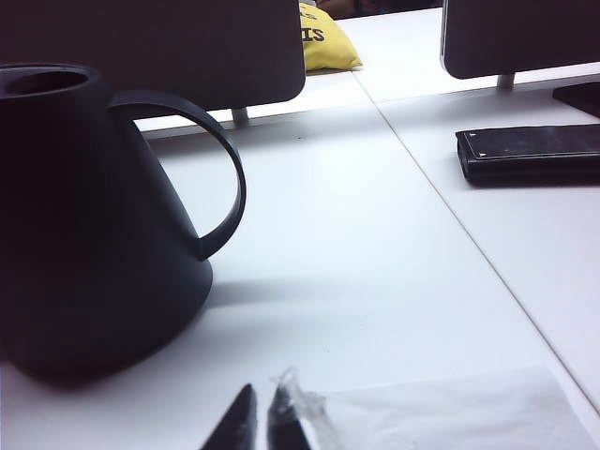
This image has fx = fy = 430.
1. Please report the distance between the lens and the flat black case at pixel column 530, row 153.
41.5 cm
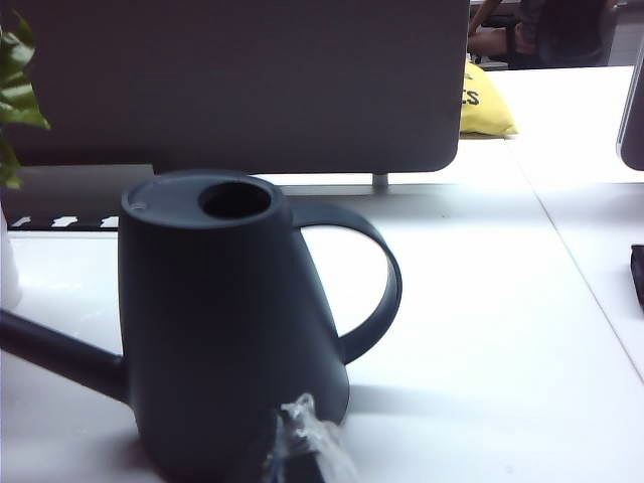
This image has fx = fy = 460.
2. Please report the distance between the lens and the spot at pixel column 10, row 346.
26.8 cm
